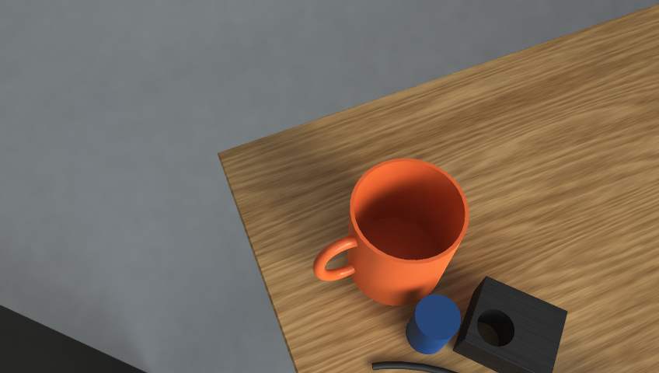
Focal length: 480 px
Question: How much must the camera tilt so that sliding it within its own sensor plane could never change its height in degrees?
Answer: ~30°

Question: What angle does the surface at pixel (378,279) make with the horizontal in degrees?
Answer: ~90°

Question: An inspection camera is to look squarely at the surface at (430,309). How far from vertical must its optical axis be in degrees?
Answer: ~0°

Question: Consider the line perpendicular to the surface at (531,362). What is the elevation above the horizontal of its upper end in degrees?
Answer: ~90°

